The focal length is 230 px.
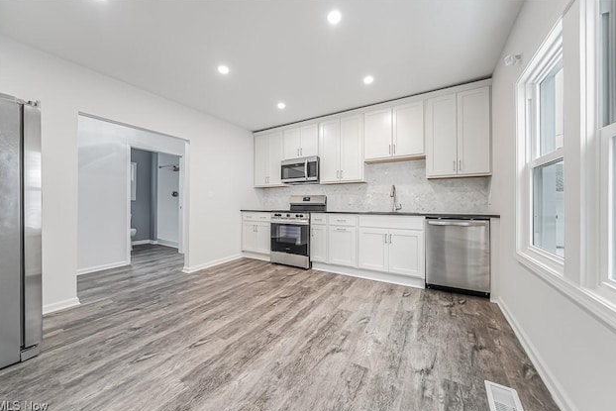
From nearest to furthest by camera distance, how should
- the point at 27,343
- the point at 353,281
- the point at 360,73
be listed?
1. the point at 27,343
2. the point at 360,73
3. the point at 353,281

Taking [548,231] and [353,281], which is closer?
[548,231]

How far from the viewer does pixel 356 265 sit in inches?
129

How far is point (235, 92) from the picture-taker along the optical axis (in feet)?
10.0

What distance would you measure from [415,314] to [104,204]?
15.8ft

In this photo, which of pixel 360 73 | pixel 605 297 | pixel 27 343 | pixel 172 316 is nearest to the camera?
pixel 605 297

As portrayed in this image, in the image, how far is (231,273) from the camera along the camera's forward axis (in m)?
3.43

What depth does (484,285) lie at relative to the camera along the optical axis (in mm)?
2485

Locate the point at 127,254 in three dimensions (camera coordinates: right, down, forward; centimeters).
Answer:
(-314, 84, 404)

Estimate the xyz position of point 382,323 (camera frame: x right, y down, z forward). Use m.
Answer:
(0.66, 1.03, 2.00)

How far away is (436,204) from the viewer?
3.25 meters

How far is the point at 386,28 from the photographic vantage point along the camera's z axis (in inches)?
75.6

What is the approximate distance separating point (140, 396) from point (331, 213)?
275 cm

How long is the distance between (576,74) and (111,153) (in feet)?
17.7

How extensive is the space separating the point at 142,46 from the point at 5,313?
2.29 m

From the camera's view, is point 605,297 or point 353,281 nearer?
point 605,297

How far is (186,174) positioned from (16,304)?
232 centimetres

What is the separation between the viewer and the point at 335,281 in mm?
3111

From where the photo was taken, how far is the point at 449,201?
3.16 metres

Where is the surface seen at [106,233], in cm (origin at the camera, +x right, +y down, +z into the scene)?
(-331, 45, 382)

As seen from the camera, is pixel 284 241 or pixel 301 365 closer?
pixel 301 365

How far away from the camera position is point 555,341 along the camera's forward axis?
4.08 feet

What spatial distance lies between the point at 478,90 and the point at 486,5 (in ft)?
4.12
